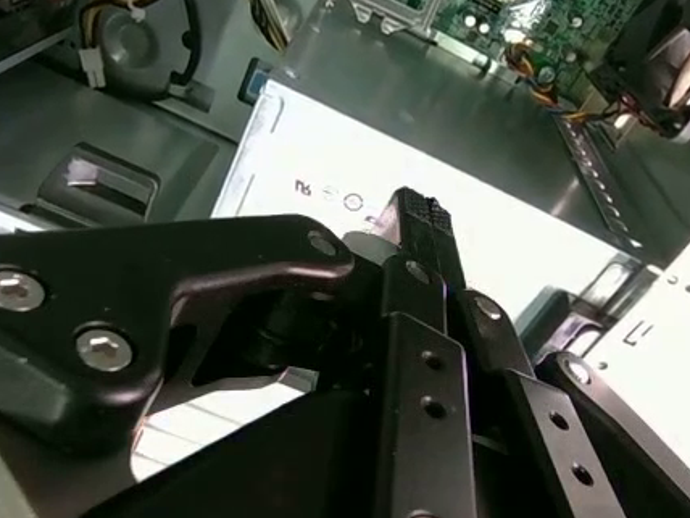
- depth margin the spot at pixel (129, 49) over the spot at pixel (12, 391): 27.4 cm
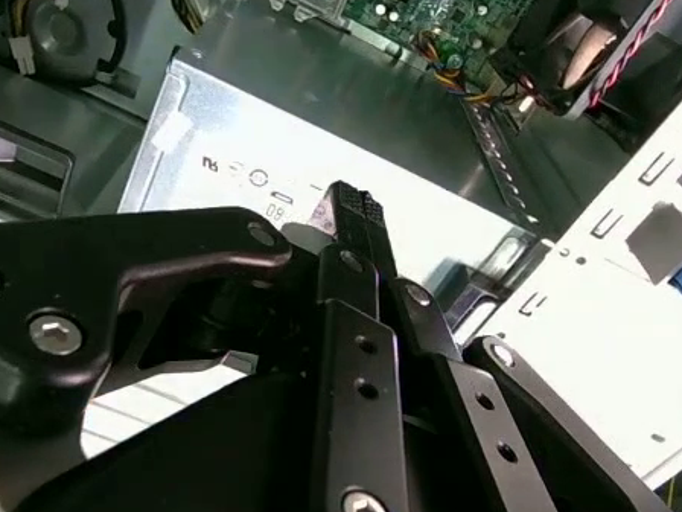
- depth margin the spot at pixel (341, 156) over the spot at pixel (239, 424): 12.5 cm
